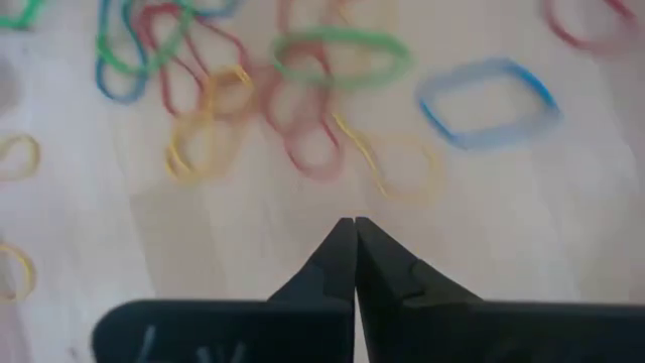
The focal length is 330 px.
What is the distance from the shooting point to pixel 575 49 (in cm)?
17.4

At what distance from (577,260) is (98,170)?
0.287 m

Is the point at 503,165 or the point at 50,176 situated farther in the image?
the point at 50,176

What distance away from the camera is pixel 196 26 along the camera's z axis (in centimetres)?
20.0

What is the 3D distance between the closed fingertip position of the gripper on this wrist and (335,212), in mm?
80

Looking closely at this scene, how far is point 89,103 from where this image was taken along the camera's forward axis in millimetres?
209

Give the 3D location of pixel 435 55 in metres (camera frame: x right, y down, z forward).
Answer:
(0.065, -0.069, 0.183)

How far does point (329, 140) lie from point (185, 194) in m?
0.094

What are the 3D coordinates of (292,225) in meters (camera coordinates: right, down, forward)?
(-0.017, 0.027, 0.192)

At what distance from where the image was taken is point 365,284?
0.276 feet

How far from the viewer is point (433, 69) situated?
0.601 feet

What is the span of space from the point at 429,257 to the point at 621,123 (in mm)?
123

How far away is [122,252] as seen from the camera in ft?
0.674

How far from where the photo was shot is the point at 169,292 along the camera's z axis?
0.661 ft

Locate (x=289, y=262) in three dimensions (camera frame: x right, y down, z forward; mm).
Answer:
(-18, 49, 192)

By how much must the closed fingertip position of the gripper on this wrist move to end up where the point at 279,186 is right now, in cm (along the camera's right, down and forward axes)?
(-3.5, -1.5, 8.4)

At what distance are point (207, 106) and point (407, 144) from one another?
12.1cm

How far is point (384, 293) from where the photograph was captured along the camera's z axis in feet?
0.227

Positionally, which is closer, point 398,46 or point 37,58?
point 398,46

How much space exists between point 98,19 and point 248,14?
0.101m

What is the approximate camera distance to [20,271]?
8.45 inches

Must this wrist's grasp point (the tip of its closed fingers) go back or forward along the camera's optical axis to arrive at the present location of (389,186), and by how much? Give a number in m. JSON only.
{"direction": "forward", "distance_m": 0.076}

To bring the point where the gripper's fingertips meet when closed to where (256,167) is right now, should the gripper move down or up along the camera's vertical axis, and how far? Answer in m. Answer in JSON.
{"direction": "up", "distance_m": 0.026}

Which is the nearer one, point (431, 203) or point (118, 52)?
point (431, 203)

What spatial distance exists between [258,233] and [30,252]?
156 mm
